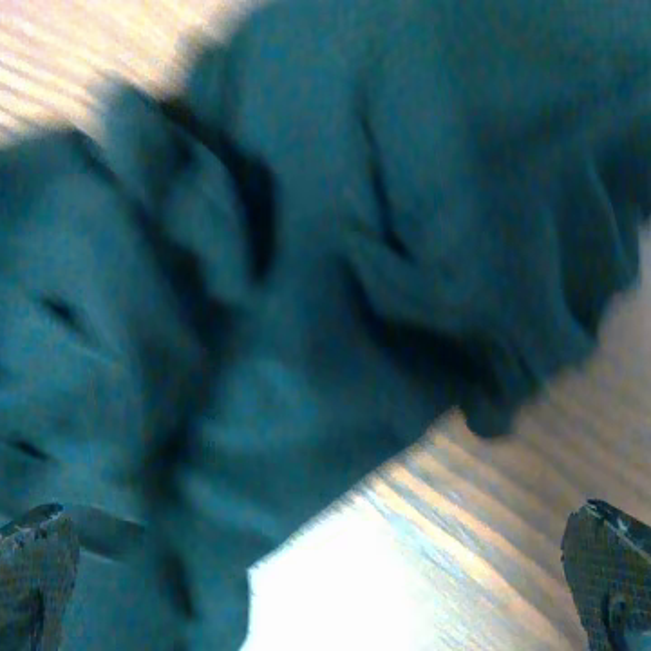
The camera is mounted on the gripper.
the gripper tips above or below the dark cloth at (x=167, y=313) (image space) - Below.
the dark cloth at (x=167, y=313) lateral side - Left.
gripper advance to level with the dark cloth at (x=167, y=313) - 9.7 centimetres.
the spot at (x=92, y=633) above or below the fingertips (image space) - Below.
